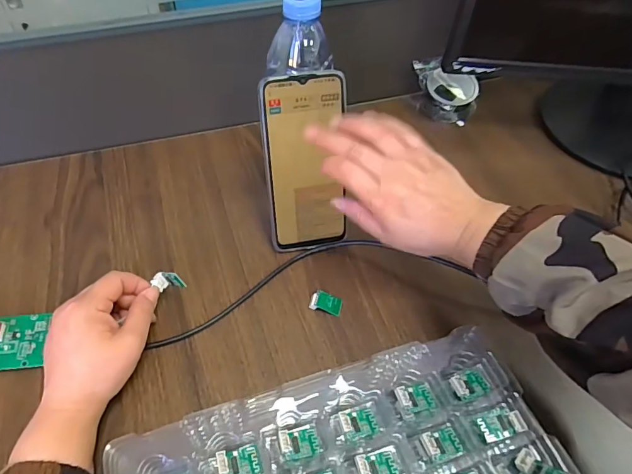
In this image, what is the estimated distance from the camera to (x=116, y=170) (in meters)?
0.475

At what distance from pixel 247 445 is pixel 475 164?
1.361 feet

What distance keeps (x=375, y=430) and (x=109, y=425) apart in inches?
7.87

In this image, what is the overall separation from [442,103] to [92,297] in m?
0.476

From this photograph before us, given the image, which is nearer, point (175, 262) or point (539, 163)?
point (175, 262)

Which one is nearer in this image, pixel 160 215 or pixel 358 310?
pixel 358 310

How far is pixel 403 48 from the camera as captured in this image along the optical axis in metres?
0.553

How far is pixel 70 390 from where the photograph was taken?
0.278m

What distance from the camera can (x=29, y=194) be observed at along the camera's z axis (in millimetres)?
441

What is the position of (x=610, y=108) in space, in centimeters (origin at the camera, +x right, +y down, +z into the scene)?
(37.3, -16.4, 58.5)

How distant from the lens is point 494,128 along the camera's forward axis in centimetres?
56.7

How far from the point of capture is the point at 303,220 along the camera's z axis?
1.370ft

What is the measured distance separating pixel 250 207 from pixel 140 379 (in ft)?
0.673

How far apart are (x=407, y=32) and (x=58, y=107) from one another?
501 mm

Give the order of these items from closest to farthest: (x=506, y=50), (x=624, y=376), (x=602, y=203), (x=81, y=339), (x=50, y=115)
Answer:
(x=624, y=376) → (x=81, y=339) → (x=602, y=203) → (x=50, y=115) → (x=506, y=50)

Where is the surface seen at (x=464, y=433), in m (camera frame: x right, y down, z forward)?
(0.100, 0.134, 0.304)

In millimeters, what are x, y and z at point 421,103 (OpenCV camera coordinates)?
(137, -177, 584)

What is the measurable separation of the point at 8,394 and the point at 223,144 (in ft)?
1.119

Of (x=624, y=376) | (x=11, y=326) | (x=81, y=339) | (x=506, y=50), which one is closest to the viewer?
(x=624, y=376)

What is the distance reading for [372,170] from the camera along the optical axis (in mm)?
330

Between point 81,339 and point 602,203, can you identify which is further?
point 602,203

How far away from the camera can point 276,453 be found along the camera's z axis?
0.924 feet

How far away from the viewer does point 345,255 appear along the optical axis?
1.416 ft
